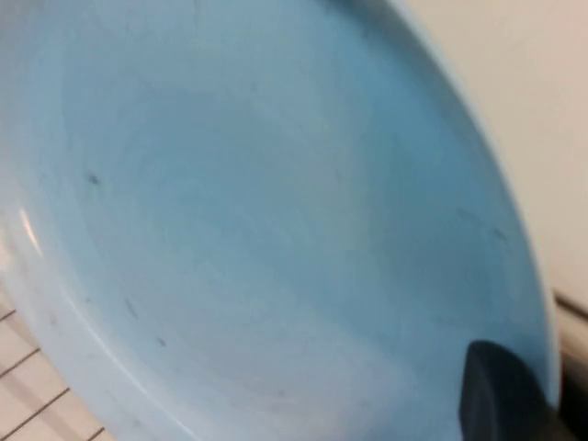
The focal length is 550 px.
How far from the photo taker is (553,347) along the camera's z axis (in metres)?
0.108

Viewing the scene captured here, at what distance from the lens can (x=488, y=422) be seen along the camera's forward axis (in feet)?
0.311

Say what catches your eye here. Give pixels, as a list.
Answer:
- plate (258,211)

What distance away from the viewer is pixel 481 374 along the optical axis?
102mm

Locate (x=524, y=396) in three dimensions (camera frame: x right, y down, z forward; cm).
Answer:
(3.8, 2.7, 9.0)

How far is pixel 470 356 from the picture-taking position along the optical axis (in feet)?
0.364

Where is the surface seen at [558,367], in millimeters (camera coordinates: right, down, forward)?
(48, 25, 100)

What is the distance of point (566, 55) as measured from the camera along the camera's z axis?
0.155 meters

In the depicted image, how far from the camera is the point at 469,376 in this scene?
0.112 metres

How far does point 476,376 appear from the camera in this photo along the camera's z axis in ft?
0.348

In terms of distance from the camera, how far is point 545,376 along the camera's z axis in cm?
10.1
